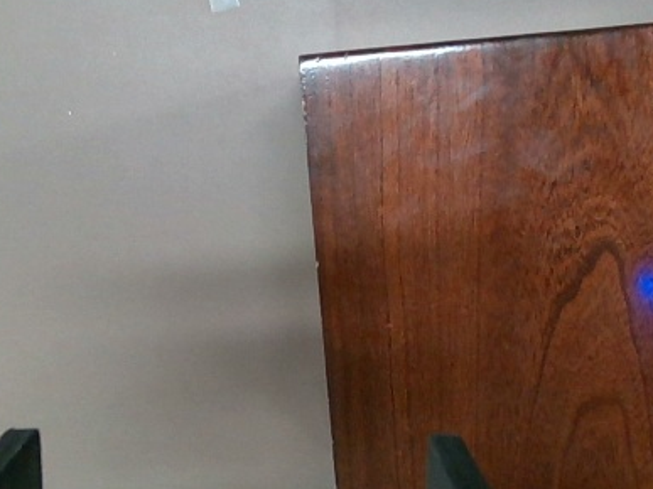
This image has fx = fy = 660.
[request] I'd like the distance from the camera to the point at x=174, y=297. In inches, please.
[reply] The point at x=174, y=297 sits about 22.8 inches away.
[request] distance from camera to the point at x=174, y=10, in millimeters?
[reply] 528 millimeters.
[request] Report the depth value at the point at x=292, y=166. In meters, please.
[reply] That's 0.559 meters.
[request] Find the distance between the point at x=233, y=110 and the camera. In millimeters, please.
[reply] Roughly 547 millimeters.
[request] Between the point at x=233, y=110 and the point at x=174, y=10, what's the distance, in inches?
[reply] Somewhere around 3.8 inches.
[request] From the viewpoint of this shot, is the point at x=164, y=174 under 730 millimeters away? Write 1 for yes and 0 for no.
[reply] 1
